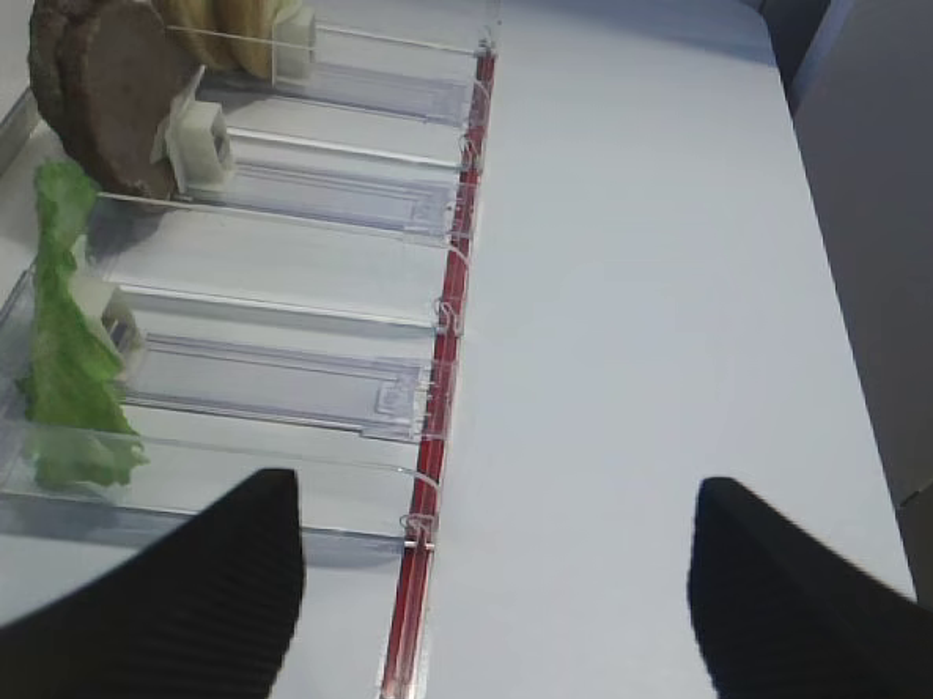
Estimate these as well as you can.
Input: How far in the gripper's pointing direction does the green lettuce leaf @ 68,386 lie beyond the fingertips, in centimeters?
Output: About 13 cm.
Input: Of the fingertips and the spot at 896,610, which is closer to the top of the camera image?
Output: The fingertips are nearer the top of the camera image than the spot at 896,610.
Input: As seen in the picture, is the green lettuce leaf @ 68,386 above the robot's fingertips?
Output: Yes.
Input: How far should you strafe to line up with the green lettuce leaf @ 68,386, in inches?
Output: Best guess: 6 in left.
